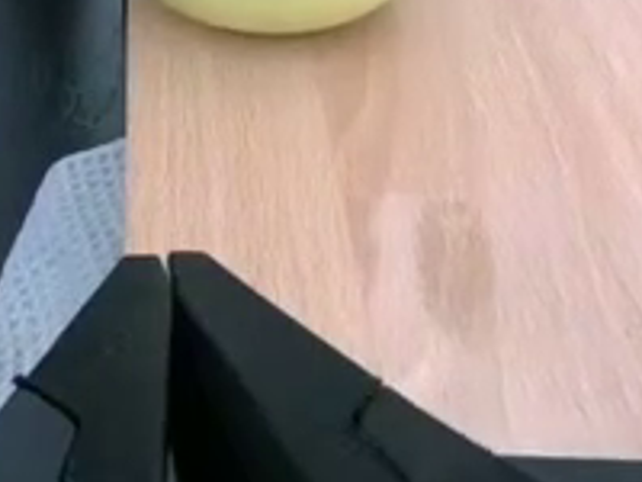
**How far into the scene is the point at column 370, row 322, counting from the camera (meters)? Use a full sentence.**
The depth of the point at column 370, row 322 is 0.207 meters.

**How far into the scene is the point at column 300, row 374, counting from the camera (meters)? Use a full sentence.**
The depth of the point at column 300, row 374 is 0.080 meters.

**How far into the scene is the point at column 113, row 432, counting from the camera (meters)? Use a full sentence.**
The depth of the point at column 113, row 432 is 0.068 meters.

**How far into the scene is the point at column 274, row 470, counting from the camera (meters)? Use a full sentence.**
The depth of the point at column 274, row 470 is 0.070 meters.

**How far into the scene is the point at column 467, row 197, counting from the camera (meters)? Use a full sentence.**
The depth of the point at column 467, row 197 is 0.238 meters.

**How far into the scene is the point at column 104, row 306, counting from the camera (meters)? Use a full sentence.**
The depth of the point at column 104, row 306 is 0.089 meters.

